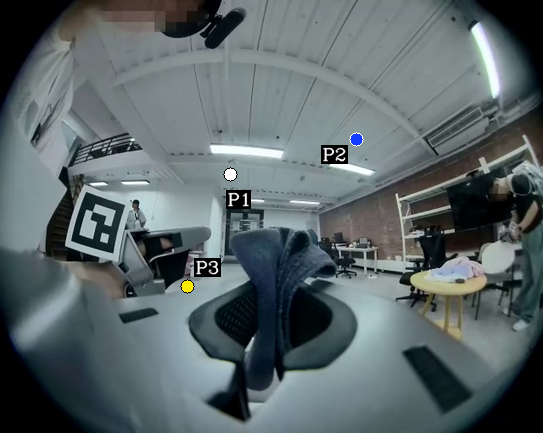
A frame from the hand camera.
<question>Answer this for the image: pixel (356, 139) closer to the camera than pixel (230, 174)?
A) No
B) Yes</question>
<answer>B) Yes</answer>
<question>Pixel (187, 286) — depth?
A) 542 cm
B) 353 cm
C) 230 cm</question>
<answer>C) 230 cm</answer>
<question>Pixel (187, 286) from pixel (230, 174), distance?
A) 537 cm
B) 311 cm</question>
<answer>B) 311 cm</answer>
